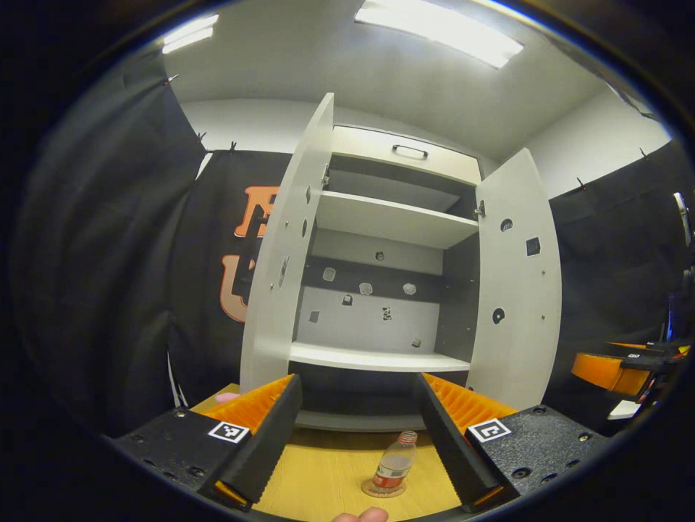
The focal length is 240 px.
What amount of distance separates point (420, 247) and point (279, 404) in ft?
2.902

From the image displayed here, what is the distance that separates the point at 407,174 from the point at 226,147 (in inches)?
48.72

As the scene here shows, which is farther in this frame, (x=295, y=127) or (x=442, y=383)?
(x=295, y=127)

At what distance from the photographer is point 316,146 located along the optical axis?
1.356 feet

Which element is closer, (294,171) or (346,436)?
(294,171)

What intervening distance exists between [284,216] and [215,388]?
3.844 ft

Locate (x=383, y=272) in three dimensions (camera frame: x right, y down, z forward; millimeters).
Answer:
(136, 48, 871)

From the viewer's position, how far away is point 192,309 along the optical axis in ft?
3.013

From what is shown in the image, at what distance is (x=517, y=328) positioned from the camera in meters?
0.402

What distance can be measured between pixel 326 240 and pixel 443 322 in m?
0.573

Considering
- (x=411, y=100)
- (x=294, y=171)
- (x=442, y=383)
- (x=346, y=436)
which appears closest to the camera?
(x=442, y=383)

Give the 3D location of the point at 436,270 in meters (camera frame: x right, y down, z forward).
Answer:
(0.358, 0.041, 0.886)

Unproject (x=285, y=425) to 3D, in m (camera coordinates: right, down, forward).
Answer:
(-0.037, 0.106, 0.096)

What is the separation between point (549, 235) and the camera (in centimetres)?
34.8

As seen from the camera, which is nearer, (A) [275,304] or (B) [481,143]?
(A) [275,304]

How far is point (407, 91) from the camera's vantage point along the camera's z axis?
1.629m

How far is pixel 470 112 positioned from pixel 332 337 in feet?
8.317

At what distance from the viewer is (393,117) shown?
2.015 m

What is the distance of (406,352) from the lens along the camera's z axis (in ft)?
2.587

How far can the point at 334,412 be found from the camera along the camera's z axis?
570 millimetres

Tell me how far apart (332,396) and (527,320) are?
2.253ft

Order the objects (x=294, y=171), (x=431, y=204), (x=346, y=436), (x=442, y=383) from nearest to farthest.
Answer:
(x=442, y=383)
(x=294, y=171)
(x=346, y=436)
(x=431, y=204)

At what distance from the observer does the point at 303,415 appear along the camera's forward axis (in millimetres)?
526
